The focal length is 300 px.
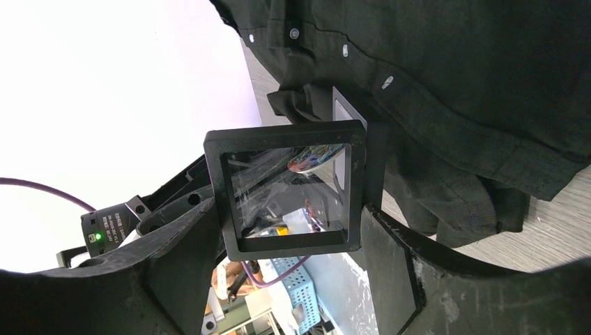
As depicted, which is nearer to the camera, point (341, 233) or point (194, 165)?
point (341, 233)

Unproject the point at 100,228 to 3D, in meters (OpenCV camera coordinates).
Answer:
(-0.169, 0.051, 0.257)

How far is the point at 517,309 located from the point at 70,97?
81.0 cm

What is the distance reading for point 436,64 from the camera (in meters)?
0.197

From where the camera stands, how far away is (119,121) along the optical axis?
2.280 feet

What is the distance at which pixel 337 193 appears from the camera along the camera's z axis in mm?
148

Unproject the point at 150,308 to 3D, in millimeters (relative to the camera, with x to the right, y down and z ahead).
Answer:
(-34, 33, 70)

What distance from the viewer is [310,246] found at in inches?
5.93

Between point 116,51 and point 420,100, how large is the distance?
68.4 centimetres

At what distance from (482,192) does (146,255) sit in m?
0.181

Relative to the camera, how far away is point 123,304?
60mm

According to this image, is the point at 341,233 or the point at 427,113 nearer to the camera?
the point at 341,233

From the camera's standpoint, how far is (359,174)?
13.5cm

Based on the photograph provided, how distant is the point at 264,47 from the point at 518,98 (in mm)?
339

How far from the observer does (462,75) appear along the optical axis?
7.13 inches

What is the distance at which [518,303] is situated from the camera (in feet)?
0.148

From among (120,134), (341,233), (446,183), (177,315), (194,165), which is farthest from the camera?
(120,134)
